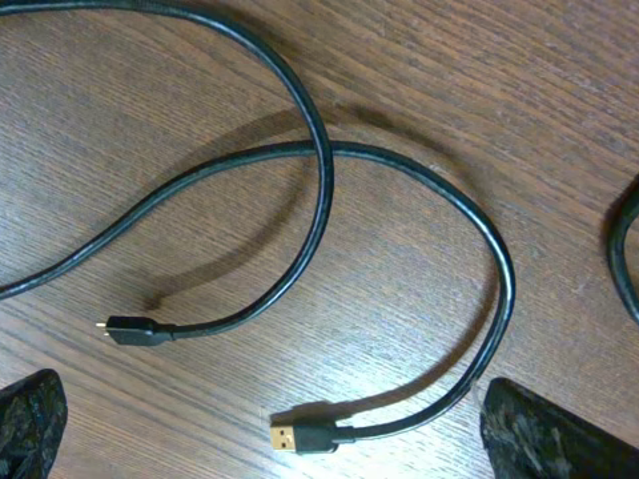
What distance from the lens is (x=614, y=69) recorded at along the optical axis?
16.2 centimetres

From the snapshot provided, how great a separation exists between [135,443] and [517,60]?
24.4 centimetres

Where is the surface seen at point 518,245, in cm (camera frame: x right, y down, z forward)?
(8.0, 0.2, 18.3)

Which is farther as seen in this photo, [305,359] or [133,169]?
[305,359]

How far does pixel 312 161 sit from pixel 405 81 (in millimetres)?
45

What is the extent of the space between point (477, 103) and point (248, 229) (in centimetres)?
10.0

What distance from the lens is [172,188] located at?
170mm

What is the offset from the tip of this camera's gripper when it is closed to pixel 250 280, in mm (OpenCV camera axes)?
(-20, -17, 92)

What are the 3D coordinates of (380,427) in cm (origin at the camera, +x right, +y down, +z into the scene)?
(2.9, 9.0, 21.0)

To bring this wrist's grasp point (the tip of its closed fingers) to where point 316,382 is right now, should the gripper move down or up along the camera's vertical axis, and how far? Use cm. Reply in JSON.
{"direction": "down", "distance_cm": 3.2}

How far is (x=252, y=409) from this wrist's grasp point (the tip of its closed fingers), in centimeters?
12.6

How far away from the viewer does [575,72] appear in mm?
162

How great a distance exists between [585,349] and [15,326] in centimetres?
26.1

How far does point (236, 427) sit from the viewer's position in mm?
212

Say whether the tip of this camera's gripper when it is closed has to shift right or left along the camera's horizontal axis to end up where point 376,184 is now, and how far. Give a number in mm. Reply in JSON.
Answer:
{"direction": "right", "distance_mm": 32}

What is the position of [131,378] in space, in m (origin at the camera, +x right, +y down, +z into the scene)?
(-0.092, 0.068, 0.203)

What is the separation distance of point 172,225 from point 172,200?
1.1cm

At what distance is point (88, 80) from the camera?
0.160 m

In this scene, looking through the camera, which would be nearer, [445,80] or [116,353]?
[445,80]

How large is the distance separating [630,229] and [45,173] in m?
0.238

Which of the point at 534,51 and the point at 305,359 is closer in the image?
the point at 534,51

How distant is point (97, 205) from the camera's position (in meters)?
0.175

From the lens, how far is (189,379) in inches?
8.00

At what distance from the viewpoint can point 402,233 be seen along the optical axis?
0.592 feet

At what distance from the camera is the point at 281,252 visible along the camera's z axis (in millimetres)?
183
